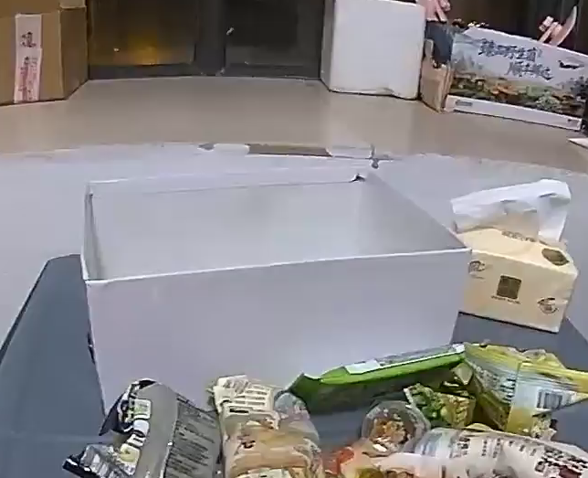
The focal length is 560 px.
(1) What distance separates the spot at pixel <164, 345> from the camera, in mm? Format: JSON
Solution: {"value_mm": 367}
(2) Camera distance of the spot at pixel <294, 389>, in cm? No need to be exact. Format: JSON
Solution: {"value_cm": 38}
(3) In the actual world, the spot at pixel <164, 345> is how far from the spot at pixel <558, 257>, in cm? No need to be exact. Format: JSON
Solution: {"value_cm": 40}
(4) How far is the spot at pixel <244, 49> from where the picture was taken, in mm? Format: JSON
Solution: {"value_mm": 1120}
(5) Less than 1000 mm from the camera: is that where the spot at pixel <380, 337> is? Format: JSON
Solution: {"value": true}
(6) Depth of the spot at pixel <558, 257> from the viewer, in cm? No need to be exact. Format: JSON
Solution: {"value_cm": 53}
